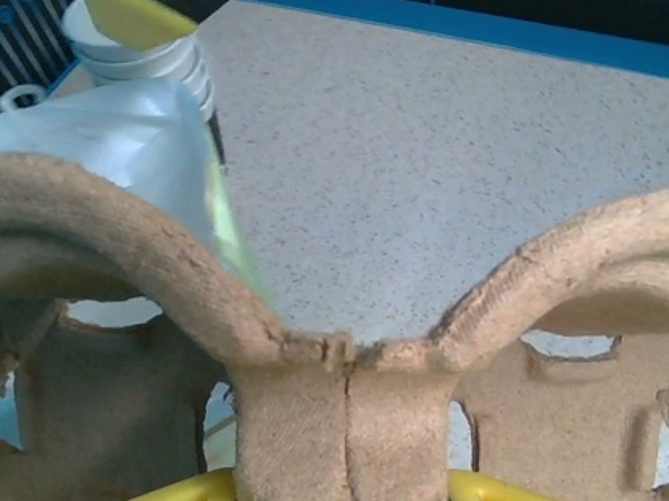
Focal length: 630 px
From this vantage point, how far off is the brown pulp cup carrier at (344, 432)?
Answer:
69 millimeters
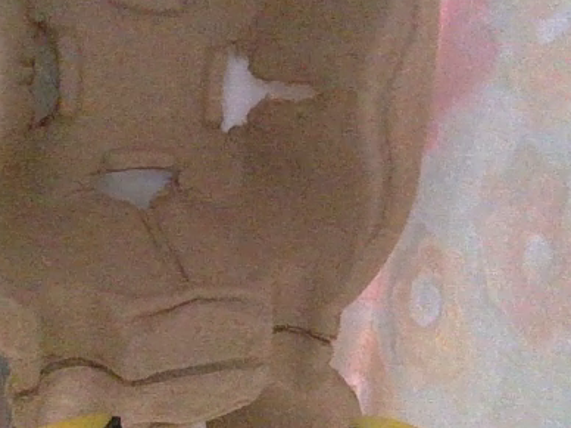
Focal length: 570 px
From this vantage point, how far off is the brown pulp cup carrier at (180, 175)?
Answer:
157 millimeters
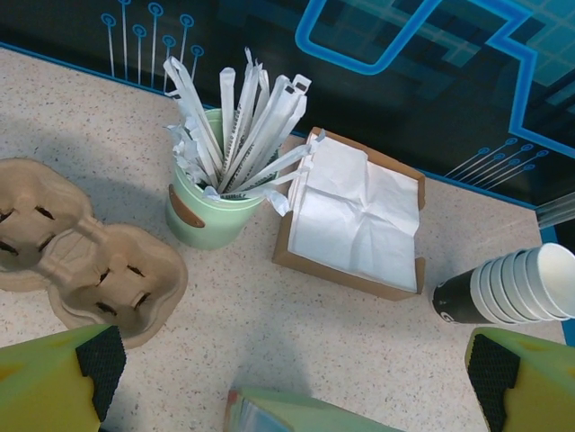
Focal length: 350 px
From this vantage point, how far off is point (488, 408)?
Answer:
84 millimeters
